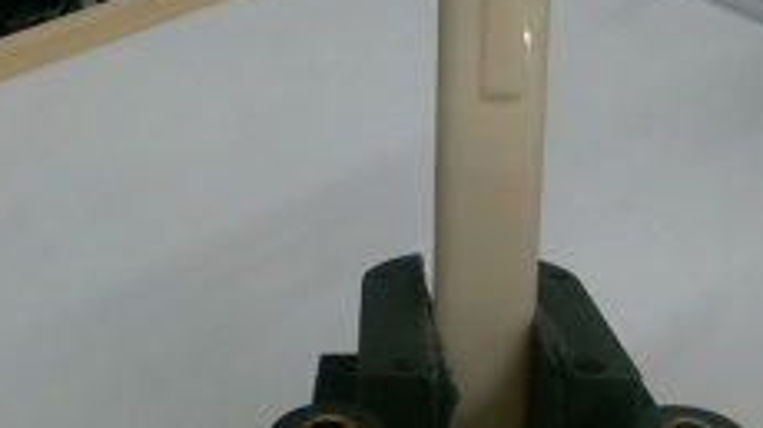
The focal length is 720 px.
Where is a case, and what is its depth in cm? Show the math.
Position in the image: (495, 187)
Edge pixels: (437, 270), (537, 273)
Apparent size = sqrt((537 - 437)**2 + (273 - 270)**2) = 100 px
Physical size ~ 1.2 cm
Depth = focal length * physical size / apparent size = 720 * 1.2 / 100 = 8.6 cm
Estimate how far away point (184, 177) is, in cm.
28.8
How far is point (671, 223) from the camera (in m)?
0.250
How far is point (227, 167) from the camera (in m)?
0.290
